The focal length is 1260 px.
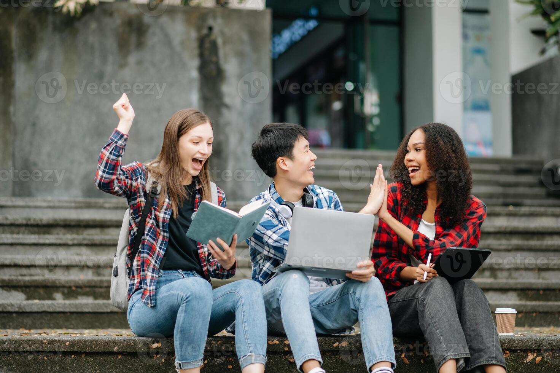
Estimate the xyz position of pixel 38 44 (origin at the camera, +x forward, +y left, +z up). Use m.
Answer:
(12.30, 2.37, 1.39)

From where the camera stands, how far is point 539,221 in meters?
10.8

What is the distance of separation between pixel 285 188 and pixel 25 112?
666 cm

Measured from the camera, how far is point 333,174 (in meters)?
13.1

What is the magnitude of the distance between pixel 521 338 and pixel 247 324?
1421 mm

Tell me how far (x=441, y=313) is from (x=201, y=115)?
4.82 ft

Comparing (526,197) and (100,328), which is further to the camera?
(526,197)

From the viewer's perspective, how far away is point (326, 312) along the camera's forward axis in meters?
5.62

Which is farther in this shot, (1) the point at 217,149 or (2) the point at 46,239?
(1) the point at 217,149

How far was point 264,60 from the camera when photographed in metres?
12.9

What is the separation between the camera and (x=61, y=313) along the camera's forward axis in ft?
24.5

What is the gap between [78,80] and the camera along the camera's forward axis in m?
12.4

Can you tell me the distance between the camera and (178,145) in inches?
226

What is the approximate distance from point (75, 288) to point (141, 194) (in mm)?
2656

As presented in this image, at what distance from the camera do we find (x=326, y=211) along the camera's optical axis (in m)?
5.17

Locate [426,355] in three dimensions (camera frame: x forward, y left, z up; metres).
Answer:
(5.70, -0.66, -0.76)

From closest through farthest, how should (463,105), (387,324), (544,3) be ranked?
(387,324), (544,3), (463,105)

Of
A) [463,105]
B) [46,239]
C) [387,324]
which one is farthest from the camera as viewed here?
[463,105]

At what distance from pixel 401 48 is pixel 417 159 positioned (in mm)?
15217

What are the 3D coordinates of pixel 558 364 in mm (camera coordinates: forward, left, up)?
(5848, -1295, -827)

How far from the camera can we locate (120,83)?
12500 millimetres

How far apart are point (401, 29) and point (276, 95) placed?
1082cm

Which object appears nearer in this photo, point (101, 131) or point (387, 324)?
point (387, 324)
